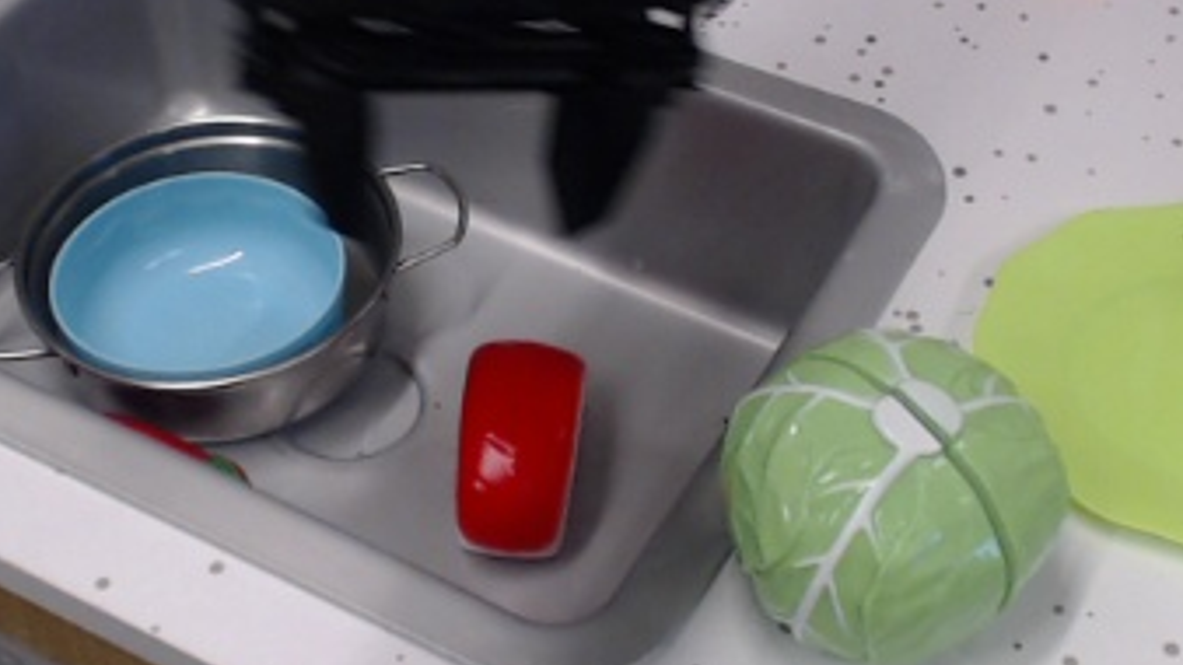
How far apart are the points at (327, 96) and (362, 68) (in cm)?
1.2
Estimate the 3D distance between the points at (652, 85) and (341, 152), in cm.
6.8
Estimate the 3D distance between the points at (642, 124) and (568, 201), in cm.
3.2
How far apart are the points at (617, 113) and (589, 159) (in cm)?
1.5
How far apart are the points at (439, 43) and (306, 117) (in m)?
0.033
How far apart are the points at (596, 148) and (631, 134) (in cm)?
0.8
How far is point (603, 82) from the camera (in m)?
0.449
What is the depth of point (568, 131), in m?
0.479
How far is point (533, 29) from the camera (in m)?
0.458
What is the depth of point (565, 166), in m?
0.484
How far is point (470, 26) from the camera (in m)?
0.432
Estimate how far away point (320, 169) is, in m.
0.456
